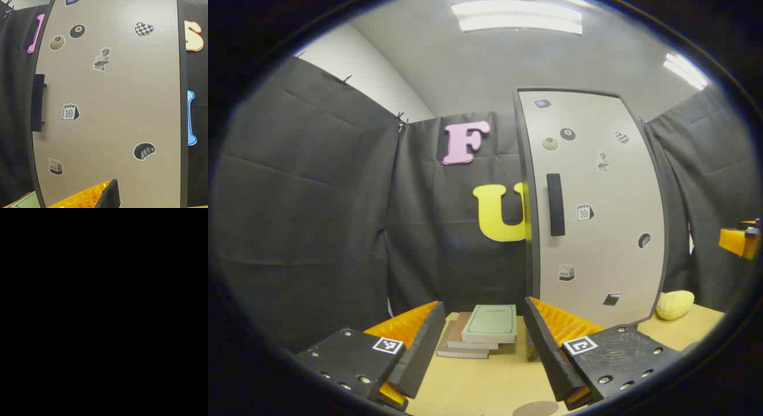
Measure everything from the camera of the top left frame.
[INFO] the spot at column 87, row 25/the spot at column 163, row 164 closer to camera: The spot at column 163, row 164
[INFO] the cabinet door at pixel column 119, row 123 depth: 39.6 centimeters
[INFO] viewer distance to the spot at column 33, row 154: 44.8 centimeters
[INFO] the spot at column 163, row 164 to the cabinet door at pixel column 119, row 123 straight line: 13.7 centimeters
[INFO] depth reading for the spot at column 89, row 87: 42.1 centimeters
[INFO] sensor-to-spot at column 77, row 139 distance: 41.9 centimeters
